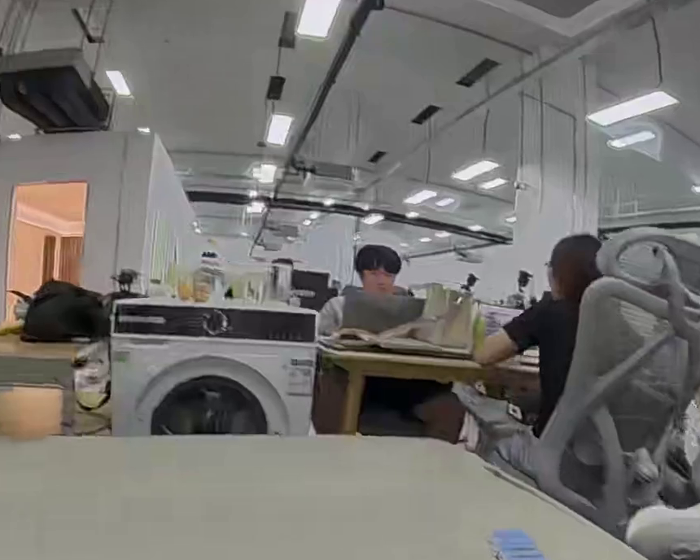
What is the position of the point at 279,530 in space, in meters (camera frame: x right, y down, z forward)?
(-0.089, 0.319, 0.528)

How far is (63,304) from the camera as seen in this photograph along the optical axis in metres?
1.088

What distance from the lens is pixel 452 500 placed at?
2.273 ft

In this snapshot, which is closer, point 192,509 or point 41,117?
point 192,509

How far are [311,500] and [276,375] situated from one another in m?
0.663

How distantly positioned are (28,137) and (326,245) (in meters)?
4.916

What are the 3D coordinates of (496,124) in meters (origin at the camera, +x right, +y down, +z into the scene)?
(2.352, -2.604, 7.220)

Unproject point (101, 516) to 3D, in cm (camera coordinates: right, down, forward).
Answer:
(-33.0, 29.5, 49.0)

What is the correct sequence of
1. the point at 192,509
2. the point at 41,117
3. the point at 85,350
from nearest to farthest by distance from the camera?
the point at 192,509
the point at 85,350
the point at 41,117

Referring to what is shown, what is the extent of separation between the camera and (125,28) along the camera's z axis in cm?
565.3

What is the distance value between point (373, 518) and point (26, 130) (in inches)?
278.68

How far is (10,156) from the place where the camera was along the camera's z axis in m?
5.152

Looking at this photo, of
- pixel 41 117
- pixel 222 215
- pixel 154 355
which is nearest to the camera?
pixel 154 355

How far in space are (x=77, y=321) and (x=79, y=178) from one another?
5.444 m

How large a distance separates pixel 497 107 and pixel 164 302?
23.087ft

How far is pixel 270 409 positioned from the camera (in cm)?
128.5

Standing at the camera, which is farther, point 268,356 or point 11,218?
point 11,218

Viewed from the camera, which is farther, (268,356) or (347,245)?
(347,245)

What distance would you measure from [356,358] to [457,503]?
0.671 m

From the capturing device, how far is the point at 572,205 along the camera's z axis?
6268 mm

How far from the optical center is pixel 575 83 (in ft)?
20.569

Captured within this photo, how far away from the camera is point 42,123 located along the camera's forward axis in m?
5.076

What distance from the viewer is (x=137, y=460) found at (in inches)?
28.54
